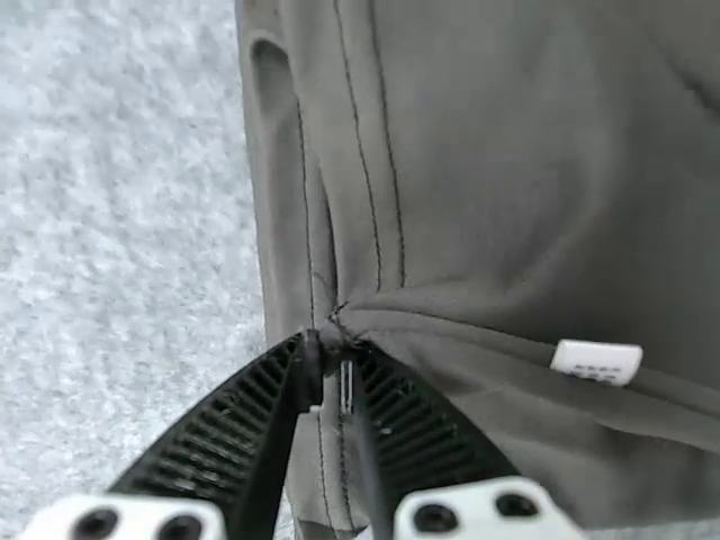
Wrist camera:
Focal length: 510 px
Determine the distance from pixel (x=209, y=131) to pixel (x=137, y=504). Report lengths in mm.
Answer: 89 mm
Range to pixel (x=658, y=345)? Report lengths in mm.
Answer: 134 mm
How far is pixel (x=137, y=504) from where the picture was taken? Report lengths in mm.
Answer: 73 mm
How far off is pixel (x=168, y=318) from pixel (x=119, y=115)? Report lengths in mm.
Answer: 56 mm
hey which is further back, pixel (x=159, y=314) or pixel (x=253, y=61)
Answer: pixel (x=159, y=314)
What's the distance to pixel (x=168, y=318) from the camera position? Report lengths in mm.
Answer: 147 mm
Where along the depth axis is pixel (x=209, y=131), counting from the camera? Report lengths in mm.
Answer: 130 mm
